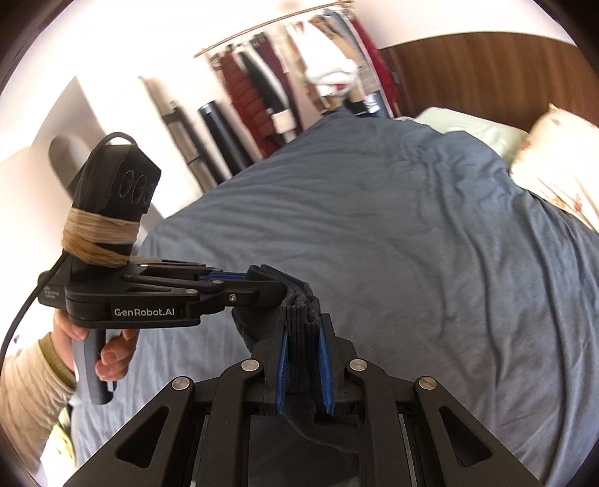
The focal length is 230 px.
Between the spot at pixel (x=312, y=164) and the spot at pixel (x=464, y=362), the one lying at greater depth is the spot at pixel (x=312, y=164).
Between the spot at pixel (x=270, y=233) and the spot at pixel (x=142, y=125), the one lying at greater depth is the spot at pixel (x=142, y=125).
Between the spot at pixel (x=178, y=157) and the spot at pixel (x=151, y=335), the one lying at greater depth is the spot at pixel (x=178, y=157).
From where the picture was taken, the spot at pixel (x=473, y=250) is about 0.311 m away.
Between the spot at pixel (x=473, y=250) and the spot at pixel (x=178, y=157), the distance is 1.784 m.
